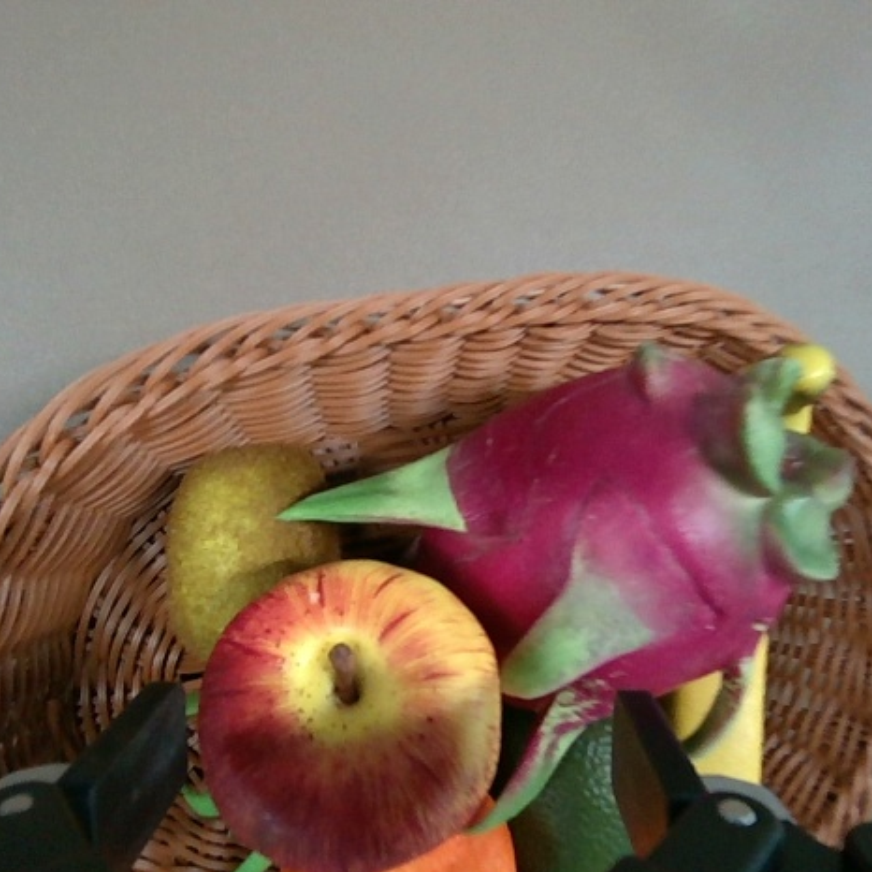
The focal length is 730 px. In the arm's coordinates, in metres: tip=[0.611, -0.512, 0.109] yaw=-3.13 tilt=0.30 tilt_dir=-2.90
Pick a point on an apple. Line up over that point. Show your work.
Apple: at (350, 706)
Going straight down, the gripper lands at: (400, 731)
Error right in the image ≈ -0.012 m
Error up in the image ≈ 0.008 m
Image right, in the arm's axes = (cos(yaw), sin(yaw)) = (cos(-3.13), sin(-3.13)) = (-1.000, -0.012)
Image up, in the arm's axes = (-sin(yaw), cos(yaw)) = (0.012, -1.000)
Move = error right × image right + error up × image up = -0.012 × (-1.000, -0.012) + 0.008 × (0.012, -1.000) = (0.012, -0.008) m
New position = tip + move = (0.611, -0.512) + (0.012, -0.008) = (0.623, -0.520) m
Length of the move = √(0.012² + (-0.008)²) = 0.014 m
Lined up already (within 0.02 m)? 0.014 < 0.02, so yes
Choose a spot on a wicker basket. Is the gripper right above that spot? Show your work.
Wicker basket: at (25, 627)
Going straight down, the gripper lands at: (400, 731)
Error right in the image ≈ -0.094 m
Error up in the image ≈ 0.014 m
Image right, in the arm's axes = (cos(yaw), sin(yaw)) = (cos(-3.13), sin(-3.13)) = (-1.000, -0.012)
Image up, in the arm's axes = (-sin(yaw), cos(yaw)) = (0.012, -1.000)
Move = error right × image right + error up × image up = -0.094 × (-1.000, -0.012) + 0.014 × (0.012, -1.000) = (0.094, -0.013) m
New position = tip + move = (0.611, -0.512) + (0.094, -0.013) = (0.705, -0.525) m
Length of the move = √(0.094² + (-0.013)²) = 0.095 m
Lined up (within 0.02 m)? 0.095 ≥ 0.02, so no
